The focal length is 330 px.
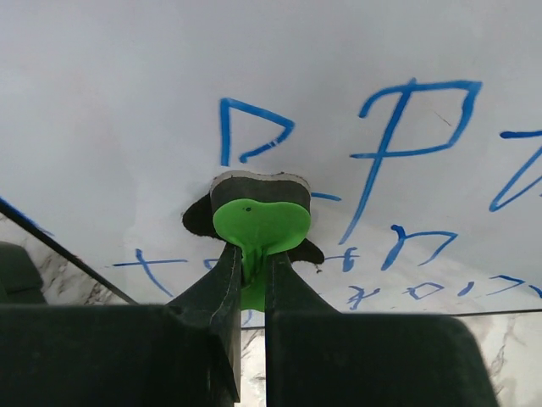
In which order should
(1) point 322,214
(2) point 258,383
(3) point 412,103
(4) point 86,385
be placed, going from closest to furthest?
1. (4) point 86,385
2. (3) point 412,103
3. (1) point 322,214
4. (2) point 258,383

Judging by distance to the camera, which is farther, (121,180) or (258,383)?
(258,383)

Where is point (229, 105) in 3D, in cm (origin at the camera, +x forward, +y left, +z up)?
(10.3, 1.3, 3.2)

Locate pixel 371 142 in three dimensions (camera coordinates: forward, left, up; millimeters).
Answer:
(116, -34, 23)

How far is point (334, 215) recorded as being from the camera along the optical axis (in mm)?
152

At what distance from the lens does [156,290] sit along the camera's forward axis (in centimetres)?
21.7

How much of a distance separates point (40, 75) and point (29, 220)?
0.289 ft

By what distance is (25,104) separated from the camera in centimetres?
10.2

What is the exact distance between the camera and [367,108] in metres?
0.104

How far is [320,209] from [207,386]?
3.81 inches

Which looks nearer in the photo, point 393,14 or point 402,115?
point 393,14

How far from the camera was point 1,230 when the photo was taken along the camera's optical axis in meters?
0.301

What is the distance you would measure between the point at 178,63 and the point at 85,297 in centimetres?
28.6

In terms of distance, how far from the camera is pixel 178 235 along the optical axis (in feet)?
0.543

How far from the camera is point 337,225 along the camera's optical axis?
0.520 ft

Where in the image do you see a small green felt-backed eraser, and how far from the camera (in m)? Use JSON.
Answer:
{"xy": [258, 216], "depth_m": 0.124}

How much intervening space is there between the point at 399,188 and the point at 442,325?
11.2 centimetres

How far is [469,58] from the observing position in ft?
0.302
